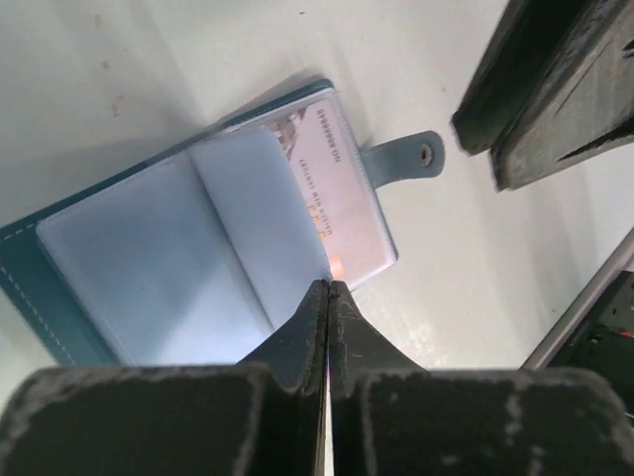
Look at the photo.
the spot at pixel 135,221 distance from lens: 14.4 cm.
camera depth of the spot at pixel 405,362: 8.2 cm.
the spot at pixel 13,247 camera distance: 14.8 cm.
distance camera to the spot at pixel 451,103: 25.5 cm.
